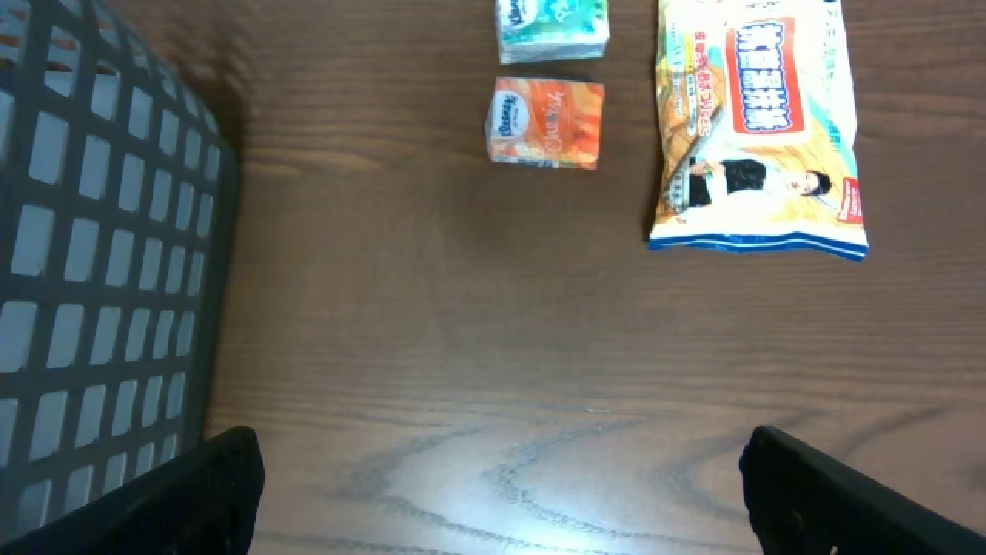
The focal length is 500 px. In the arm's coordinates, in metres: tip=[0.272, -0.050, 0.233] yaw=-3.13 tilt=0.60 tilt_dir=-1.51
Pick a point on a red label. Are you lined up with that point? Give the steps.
Red label: at (764, 91)
Spot straight below the gripper: (504, 380)
Error right in the picture ≈ 0.163 m
Error up in the picture ≈ 0.184 m
Picture right, in the arm's axes = (cos(yaw), sin(yaw)) = (cos(-3.13), sin(-3.13)) = (-1.000, -0.012)
Picture up, in the arm's axes = (-sin(yaw), cos(yaw)) = (0.012, -1.000)
Move = error right × picture right + error up × picture up = 0.163 × (-1.000, -0.012) + 0.184 × (0.012, -1.000) = (-0.161, -0.186) m
Goal = tip + move = (0.272, -0.050) + (-0.161, -0.186) = (0.111, -0.236) m
Distance to move = √((-0.161)² + (-0.186)²) = 0.246 m
Lined up (within 0.02 m)? 0.246 ≥ 0.02, so no
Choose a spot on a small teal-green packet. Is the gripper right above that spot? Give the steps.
Small teal-green packet: at (549, 30)
Spot straight below the gripper: (504, 380)
Error right in the picture ≈ 0.027 m
Error up in the picture ≈ 0.232 m
Picture right, in the arm's axes = (cos(yaw), sin(yaw)) = (cos(-3.13), sin(-3.13)) = (-1.000, -0.012)
Picture up, in the arm's axes = (-sin(yaw), cos(yaw)) = (0.012, -1.000)
Move = error right × picture right + error up × picture up = 0.027 × (-1.000, -0.012) + 0.232 × (0.012, -1.000) = (-0.024, -0.232) m
Goal = tip + move = (0.272, -0.050) + (-0.024, -0.232) = (0.248, -0.282) m
Distance to move = √((-0.024)² + (-0.232)²) = 0.233 m
Lined up (within 0.02 m)? 0.233 ≥ 0.02, so no
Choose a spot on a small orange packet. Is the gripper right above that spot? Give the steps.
Small orange packet: at (546, 110)
Spot straight below the gripper: (504, 380)
Error right in the picture ≈ 0.025 m
Error up in the picture ≈ 0.176 m
Picture right, in the arm's axes = (cos(yaw), sin(yaw)) = (cos(-3.13), sin(-3.13)) = (-1.000, -0.012)
Picture up, in the arm's axes = (-sin(yaw), cos(yaw)) = (0.012, -1.000)
Move = error right × picture right + error up × picture up = 0.025 × (-1.000, -0.012) + 0.176 × (0.012, -1.000) = (-0.023, -0.176) m
Goal = tip + move = (0.272, -0.050) + (-0.023, -0.176) = (0.249, -0.226) m
Distance to move = √((-0.023)² + (-0.176)²) = 0.177 m
Lined up (within 0.02 m)? 0.177 ≥ 0.02, so no
